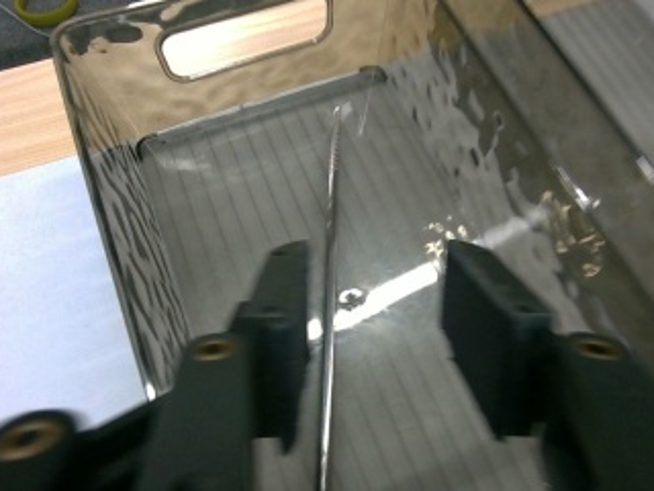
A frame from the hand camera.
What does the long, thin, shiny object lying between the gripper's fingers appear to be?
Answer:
It appears to be a slender metal rod resembling a chopstick.
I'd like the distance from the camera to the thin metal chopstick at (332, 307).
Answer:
0.210 m.
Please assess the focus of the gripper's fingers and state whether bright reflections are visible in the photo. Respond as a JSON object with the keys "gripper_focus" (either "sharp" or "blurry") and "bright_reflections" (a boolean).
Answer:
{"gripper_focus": "blurry", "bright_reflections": true}
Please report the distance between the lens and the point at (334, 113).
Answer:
0.253 m.
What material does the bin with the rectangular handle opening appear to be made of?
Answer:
The bin appears to be made of translucent, smoky-tinted plastic.
